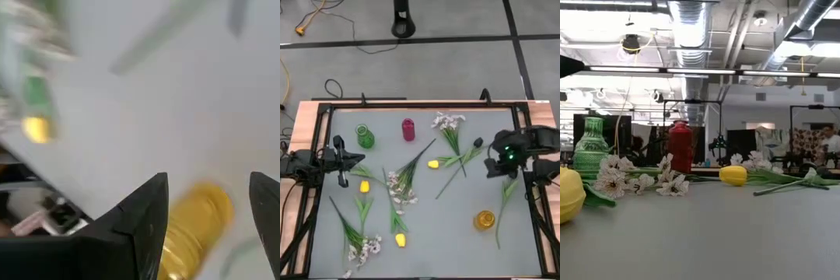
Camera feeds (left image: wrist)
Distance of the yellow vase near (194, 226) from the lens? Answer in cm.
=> approx. 24.9 centimeters
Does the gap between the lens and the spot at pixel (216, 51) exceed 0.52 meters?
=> no
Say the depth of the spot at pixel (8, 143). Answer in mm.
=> approx. 614 millimeters
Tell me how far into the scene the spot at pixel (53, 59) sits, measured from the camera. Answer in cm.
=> approx. 37.7 centimeters
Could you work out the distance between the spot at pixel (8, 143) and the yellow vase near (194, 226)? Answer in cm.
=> approx. 50.5 centimeters
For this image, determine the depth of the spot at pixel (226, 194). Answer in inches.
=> approx. 10.7 inches
